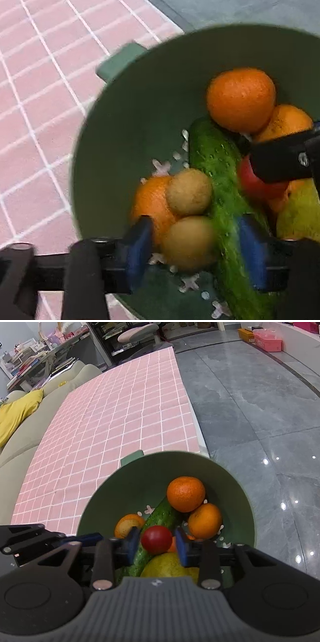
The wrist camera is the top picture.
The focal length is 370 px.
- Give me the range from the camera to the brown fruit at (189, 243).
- ~18.3 cm
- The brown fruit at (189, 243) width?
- ~2.8 cm
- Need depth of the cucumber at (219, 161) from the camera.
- ~21.7 cm
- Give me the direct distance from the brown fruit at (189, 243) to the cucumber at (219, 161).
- ~5.5 cm
